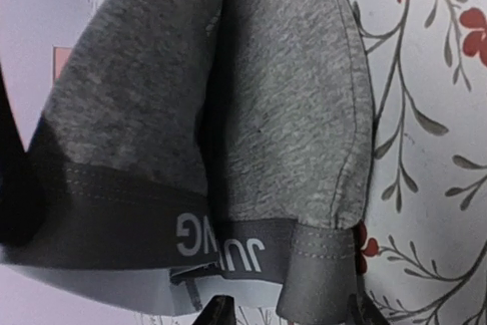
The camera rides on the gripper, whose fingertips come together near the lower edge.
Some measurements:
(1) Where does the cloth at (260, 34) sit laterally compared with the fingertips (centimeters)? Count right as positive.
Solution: -1.2
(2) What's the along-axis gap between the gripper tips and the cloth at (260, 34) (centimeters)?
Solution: 7.2
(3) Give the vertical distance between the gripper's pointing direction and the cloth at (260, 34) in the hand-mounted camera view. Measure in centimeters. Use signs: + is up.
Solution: 6.8
